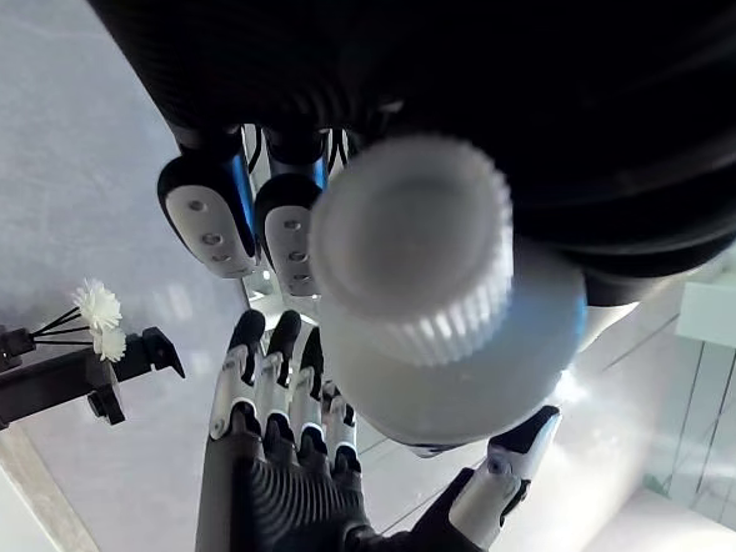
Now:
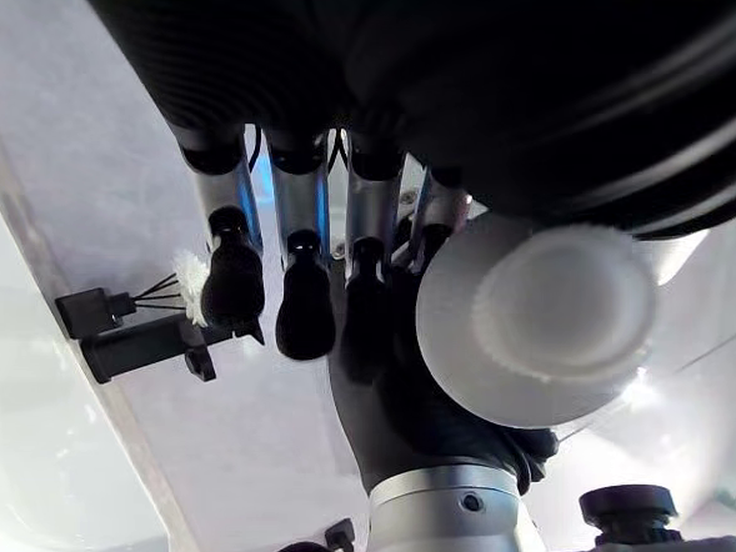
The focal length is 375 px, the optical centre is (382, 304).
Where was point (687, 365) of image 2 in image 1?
[611, 365]
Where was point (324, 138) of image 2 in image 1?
on the gripper
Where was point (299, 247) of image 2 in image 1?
moved
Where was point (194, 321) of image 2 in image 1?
[102, 356]
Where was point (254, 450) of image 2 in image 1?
[184, 486]
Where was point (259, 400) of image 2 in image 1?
[188, 432]
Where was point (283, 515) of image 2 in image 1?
out of view
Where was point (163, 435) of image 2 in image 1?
[77, 479]
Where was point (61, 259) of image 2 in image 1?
out of view
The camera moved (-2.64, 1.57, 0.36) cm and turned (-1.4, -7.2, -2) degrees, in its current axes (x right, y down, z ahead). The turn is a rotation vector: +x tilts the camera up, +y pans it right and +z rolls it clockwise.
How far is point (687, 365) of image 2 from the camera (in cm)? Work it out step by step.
In image 1: (611, 365)
Lens distortion: small
Corrected for the turn = (611, 365) rotated by (1.4, 7.2, 2) degrees = (678, 370)
Parallax in x = 678 - 687 = -9 px, too small to triangulate
Depth by eye ~ 111.3 cm
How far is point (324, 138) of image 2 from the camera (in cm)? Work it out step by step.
In image 1: it moves with the camera, so can't triangulate
Depth by eye ~ 8.1 cm
